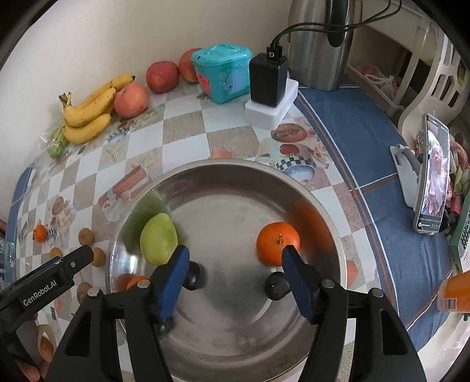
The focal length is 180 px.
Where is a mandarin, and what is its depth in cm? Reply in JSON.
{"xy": [278, 245], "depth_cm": 14.6}
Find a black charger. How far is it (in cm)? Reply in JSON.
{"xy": [267, 79], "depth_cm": 17.7}
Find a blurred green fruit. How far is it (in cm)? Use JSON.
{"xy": [159, 242], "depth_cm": 16.3}
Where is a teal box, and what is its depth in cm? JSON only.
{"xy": [223, 73], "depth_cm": 21.7}
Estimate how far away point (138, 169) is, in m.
0.232
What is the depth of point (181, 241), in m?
0.188
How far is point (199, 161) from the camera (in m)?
0.186
